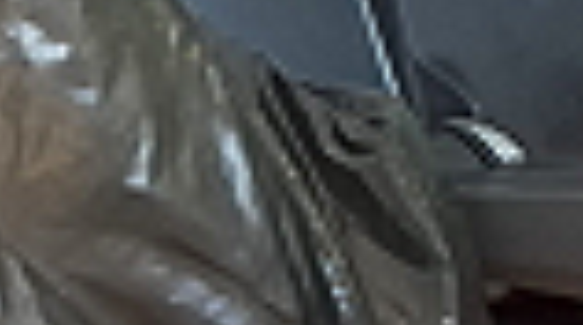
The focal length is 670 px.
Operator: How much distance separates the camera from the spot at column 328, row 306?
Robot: The spot at column 328, row 306 is at a depth of 129 mm.
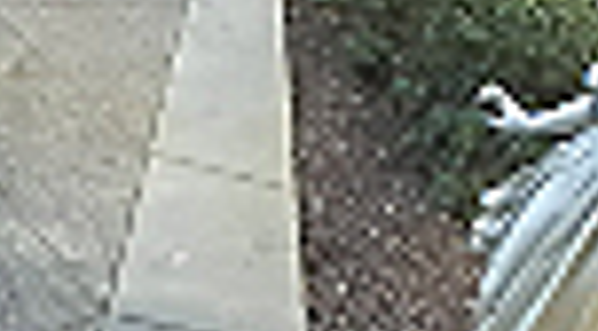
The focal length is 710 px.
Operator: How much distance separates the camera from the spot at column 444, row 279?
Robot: The spot at column 444, row 279 is at a depth of 1950 mm.
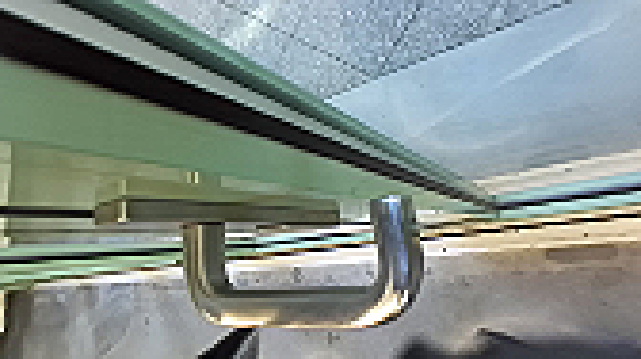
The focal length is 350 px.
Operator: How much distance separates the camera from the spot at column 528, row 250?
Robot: The spot at column 528, row 250 is at a depth of 1025 mm.
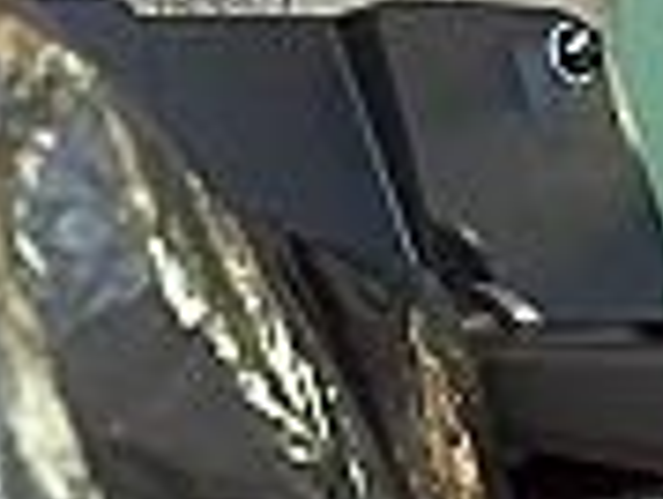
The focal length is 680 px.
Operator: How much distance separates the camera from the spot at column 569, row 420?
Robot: The spot at column 569, row 420 is at a depth of 216 mm.
